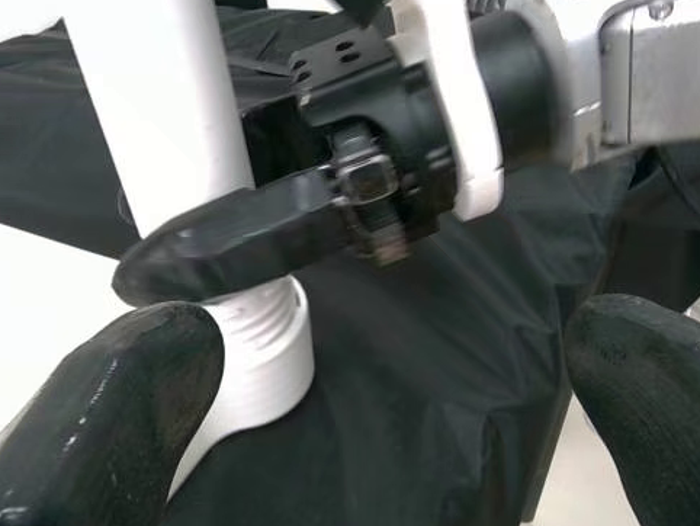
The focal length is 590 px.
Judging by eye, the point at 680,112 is 15.7 centimeters from the camera.
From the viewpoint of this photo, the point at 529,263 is 26.5 centimeters away.
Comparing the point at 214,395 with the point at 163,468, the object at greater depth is the point at 214,395.
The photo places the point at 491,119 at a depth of 15.4 centimeters.
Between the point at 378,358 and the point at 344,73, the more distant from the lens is the point at 378,358.
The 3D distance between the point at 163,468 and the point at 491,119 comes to 11.8 centimeters.
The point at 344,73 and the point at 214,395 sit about 9.3 centimeters from each other.
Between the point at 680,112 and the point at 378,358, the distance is 12.4 centimeters.
